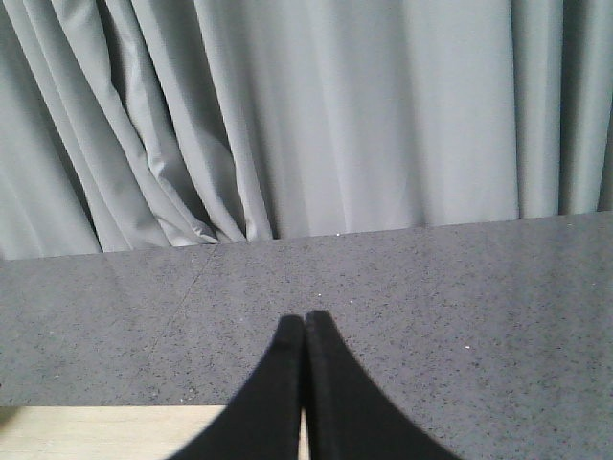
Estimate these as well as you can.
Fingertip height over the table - 9.5 inches
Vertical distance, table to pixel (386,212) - 1.0 inches
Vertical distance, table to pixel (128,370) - 0.0 inches
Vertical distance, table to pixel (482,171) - 2.9 inches
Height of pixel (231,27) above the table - 11.6 inches
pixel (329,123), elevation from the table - 6.3 inches
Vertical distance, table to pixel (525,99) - 6.2 inches
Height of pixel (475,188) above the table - 1.9 inches
